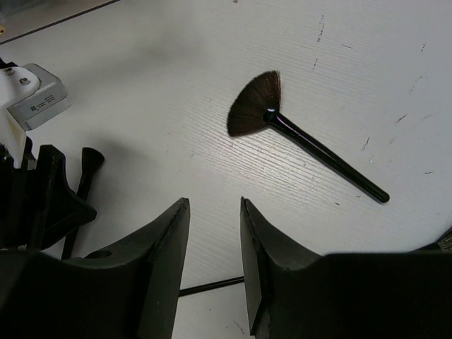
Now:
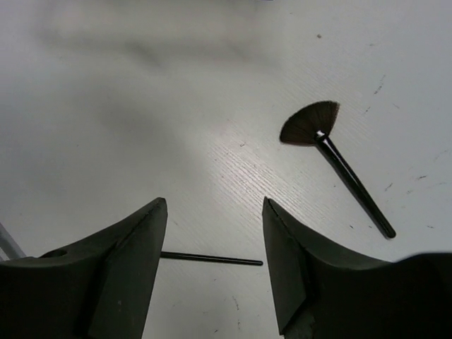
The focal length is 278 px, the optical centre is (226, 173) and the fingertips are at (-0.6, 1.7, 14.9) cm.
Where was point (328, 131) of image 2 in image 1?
[276, 106]
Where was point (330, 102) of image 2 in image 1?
[268, 72]
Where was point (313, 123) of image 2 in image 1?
[257, 104]
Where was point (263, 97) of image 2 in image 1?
[196, 93]
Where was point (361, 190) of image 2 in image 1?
[335, 160]
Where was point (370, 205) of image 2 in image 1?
[350, 173]
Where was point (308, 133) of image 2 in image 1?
[256, 116]
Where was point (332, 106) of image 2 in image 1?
[272, 77]
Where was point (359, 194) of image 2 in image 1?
[334, 165]
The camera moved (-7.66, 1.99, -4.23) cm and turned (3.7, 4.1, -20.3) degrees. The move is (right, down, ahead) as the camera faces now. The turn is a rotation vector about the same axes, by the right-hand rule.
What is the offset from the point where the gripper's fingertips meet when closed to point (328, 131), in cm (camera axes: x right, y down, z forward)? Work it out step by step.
Same point in image 1: (276, 106)
Lens distortion: small
Without the rotation = (276, 106) rotated by (-3.7, -4.1, 20.3) degrees = (272, 143)
Shift in x = 272 - 328 = -56 px
Pixels from centre = 272 - 226 = 46 px
Depth = (focal length · move right - pixels from centre · move ahead) / shift = (278 · (-7.66) - 46 · (-4.23)) / (-56) = (-2129.48 - (-194.58)) / (-56) = -1934.9 / (-56) = 34.6 cm
Right of the camera ≈ 12.8 cm
Down from the camera ≈ -5.4 cm
From the fingertips = (right, down, depth) - fingertips = (12.8, -5.4, 34.6) - (-0.6, 1.7, 14.9) = (13.4, -7.1, 19.7) cm
If I closed now, would that point be between the fingertips? no
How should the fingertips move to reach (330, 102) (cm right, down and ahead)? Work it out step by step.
Same point in image 1: (268, 72)
Lens distortion: small
Without the rotation = (268, 72) rotated by (-3.7, -4.1, 20.3) degrees = (276, 109)
Shift in x = 276 - 330 = -54 px
Pixels from centre = 276 - 226 = 50 px
Depth = (focal length · move right - pixels from centre · move ahead) / shift = (278 · (-7.66) - 50 · (-4.23)) / (-54) = (-2129.48 - (-211.5)) / (-54) = -1917.98 / (-54) = 35.5 cm
Right of the camera ≈ 13.5 cm
Down from the camera ≈ -9.3 cm
From the fingertips = (right, down, depth) - fingertips = (13.5, -9.3, 35.5) - (-0.6, 1.7, 14.9) = (14.1, -11.0, 20.6) cm
If I closed now, would that point be between the fingertips? no
